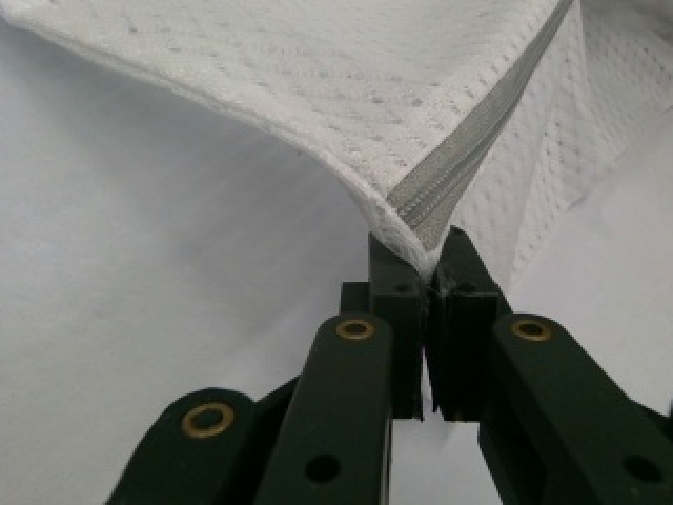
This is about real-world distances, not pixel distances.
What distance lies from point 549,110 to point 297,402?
173 mm

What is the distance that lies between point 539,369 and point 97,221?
0.110 meters

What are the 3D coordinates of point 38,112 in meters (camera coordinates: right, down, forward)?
(-0.078, -0.037, 0.125)

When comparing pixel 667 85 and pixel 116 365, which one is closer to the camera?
pixel 116 365

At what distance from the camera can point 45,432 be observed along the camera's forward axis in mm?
103

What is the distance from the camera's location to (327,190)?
147mm

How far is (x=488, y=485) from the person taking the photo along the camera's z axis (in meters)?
0.134

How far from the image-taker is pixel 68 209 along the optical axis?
0.120 metres

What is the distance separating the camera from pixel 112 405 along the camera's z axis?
109mm

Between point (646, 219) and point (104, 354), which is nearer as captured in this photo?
point (104, 354)

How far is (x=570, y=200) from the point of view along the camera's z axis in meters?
0.186

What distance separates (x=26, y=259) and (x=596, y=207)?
0.205 metres

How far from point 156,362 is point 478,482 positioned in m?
0.098

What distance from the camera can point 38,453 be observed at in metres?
0.101

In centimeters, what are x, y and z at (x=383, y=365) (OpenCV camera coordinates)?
(0.7, 1.6, 6.6)

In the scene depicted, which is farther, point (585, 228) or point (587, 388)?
point (585, 228)

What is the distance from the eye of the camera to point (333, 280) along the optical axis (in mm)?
138
